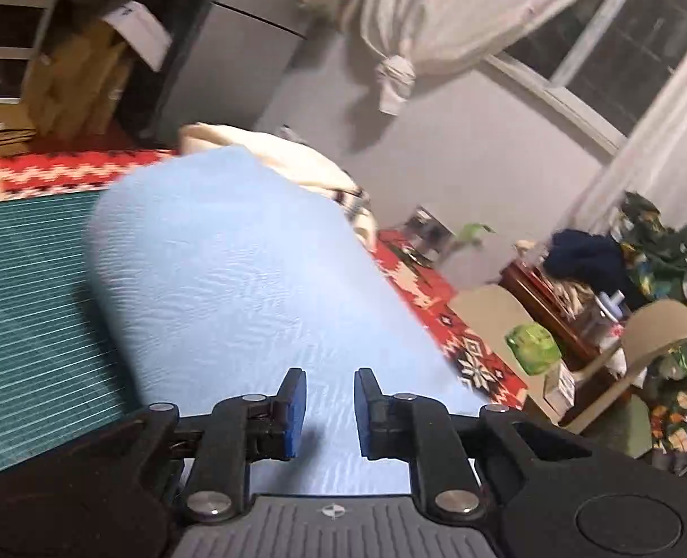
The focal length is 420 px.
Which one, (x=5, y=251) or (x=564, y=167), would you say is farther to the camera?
(x=564, y=167)

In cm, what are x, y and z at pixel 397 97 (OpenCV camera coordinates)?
(19.0, -63.0, 135.9)

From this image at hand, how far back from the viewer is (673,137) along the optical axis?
91.3cm

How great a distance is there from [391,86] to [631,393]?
47.92 inches

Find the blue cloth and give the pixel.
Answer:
(233, 283)

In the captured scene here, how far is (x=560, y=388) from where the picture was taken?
28.32 inches

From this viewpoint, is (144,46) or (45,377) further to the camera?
(144,46)

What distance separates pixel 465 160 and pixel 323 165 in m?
0.979

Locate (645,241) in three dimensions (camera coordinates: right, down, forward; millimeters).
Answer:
(834, -106, 940)

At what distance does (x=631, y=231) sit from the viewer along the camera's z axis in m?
1.014

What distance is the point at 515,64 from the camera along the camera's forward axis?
1230 mm

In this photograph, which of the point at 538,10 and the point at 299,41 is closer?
the point at 538,10

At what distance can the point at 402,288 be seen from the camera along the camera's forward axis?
0.559 meters

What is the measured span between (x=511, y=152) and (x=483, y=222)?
0.867 feet

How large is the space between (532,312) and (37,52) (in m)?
1.849

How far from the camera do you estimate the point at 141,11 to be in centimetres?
105.5

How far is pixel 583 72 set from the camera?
3.748 feet

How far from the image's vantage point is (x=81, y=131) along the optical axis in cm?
124.6
